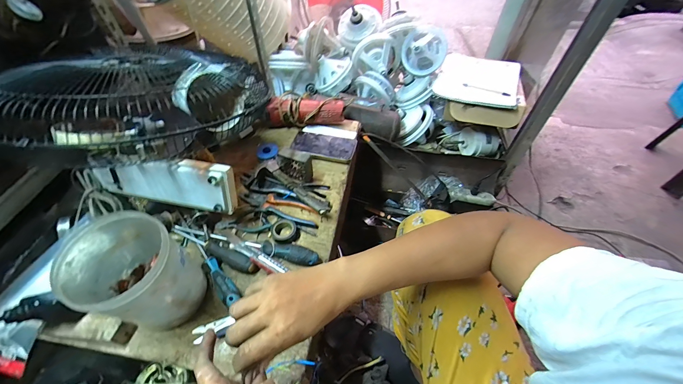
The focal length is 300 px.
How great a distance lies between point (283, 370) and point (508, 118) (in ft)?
2.620

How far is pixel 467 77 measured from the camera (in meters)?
0.992

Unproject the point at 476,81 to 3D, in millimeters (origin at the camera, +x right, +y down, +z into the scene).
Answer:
(438, -359, 958)

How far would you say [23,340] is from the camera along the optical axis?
465mm

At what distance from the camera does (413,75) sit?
0.977 m

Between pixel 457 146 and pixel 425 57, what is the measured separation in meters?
0.299

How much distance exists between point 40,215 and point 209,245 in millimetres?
367

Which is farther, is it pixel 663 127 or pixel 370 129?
pixel 663 127

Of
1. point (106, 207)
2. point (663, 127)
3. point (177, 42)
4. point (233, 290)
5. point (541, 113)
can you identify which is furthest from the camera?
point (663, 127)

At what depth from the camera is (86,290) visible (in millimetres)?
436

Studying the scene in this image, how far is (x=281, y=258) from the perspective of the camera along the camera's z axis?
577 millimetres

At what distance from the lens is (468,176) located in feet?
3.140

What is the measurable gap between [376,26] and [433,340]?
0.898 meters

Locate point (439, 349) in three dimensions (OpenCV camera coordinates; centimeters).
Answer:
(14.5, 23.3, 43.8)

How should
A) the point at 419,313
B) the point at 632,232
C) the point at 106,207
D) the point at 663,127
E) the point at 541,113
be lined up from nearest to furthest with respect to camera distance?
the point at 419,313
the point at 106,207
the point at 541,113
the point at 632,232
the point at 663,127

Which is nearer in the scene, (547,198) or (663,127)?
(547,198)

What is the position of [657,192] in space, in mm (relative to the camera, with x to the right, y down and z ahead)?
(1166, 1, 1089)

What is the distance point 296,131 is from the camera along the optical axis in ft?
2.603

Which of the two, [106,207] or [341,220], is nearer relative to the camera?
[106,207]

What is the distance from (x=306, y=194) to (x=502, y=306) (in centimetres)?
40.6

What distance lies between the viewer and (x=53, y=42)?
610 mm

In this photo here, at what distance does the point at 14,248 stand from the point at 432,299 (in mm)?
742

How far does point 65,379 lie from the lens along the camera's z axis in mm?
616
